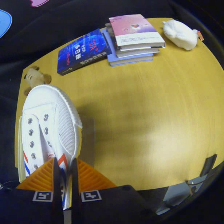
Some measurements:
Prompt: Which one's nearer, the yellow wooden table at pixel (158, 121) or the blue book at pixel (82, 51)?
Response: The yellow wooden table

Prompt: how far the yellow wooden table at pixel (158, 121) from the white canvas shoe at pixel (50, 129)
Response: 0.307 metres

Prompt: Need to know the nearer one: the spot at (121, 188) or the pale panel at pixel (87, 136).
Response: The spot at (121, 188)

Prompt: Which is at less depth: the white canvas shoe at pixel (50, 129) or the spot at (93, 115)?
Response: The white canvas shoe at pixel (50, 129)

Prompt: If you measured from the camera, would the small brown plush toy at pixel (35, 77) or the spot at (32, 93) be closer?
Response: The spot at (32, 93)

